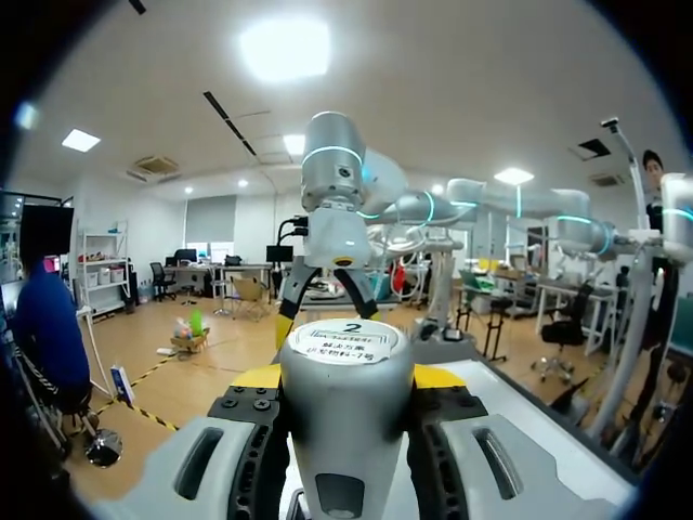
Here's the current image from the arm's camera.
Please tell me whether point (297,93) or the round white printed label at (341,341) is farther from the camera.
point (297,93)
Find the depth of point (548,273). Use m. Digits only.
3.9
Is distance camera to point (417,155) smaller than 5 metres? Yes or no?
Yes
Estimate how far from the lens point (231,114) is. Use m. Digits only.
1.9
